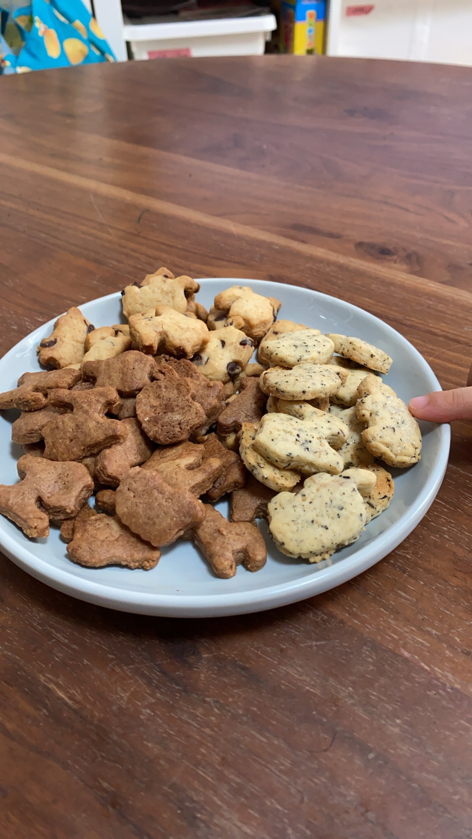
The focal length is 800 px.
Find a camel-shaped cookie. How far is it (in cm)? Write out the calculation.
Pixel: (387, 423)
Edges: (364, 378), (409, 465)
Size in the image = sqrt((409 - 364)^2 + (465 - 378)^2) = 98 px
Real size ≈ 4.3 cm
Distance from the camera = focal length * real size / size in the image = 800 * 4.3 / 98 = 35.1 cm
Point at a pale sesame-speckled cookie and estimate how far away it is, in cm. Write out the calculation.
Pixel: (317, 517)
Edges: (273, 538), (361, 496)
Size in the image = sqrt((361 - 273)^2 + (538 - 496)^2) = 98 px
Real size ≈ 3.9 cm
Distance from the camera = focal length * real size / size in the image = 800 * 3.9 / 98 = 31.8 cm
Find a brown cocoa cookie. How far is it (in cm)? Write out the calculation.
Pixel: (108, 543)
Edges: (65, 528), (159, 558)
Size in the image = sqrt((159 - 65)^2 + (558 - 528)^2) = 99 px
Real size ≈ 4.0 cm
Distance from the camera = focal length * real size / size in the image = 800 * 4.0 / 99 = 32.3 cm
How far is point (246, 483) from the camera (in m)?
0.357
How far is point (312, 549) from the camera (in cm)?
31.6
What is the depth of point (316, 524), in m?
0.321
